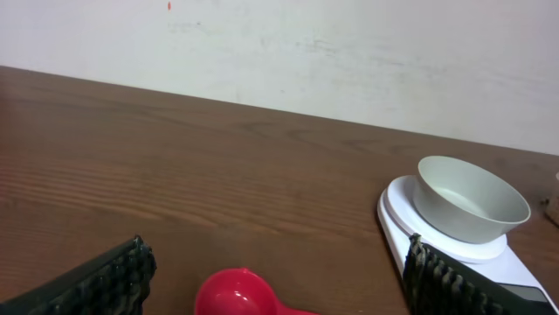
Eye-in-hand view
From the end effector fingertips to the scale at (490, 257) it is 0.323 m.
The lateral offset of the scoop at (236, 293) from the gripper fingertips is 0.038 m left.
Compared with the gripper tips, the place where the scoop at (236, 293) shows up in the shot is lower.
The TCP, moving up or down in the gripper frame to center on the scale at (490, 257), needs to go 0.163 m down.
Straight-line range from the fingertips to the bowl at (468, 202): 0.367 m.
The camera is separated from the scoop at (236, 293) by 0.237 m.
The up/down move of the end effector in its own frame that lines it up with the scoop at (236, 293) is 0.134 m down.
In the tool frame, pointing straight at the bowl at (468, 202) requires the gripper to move down.
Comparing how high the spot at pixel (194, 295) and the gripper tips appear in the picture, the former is lower.
